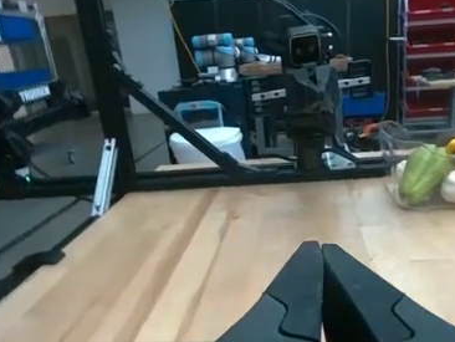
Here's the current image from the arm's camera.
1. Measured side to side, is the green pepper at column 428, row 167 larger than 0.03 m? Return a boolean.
True
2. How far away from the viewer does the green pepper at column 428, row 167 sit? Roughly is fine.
About 60 cm
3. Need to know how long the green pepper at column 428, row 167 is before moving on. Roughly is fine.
About 10 cm
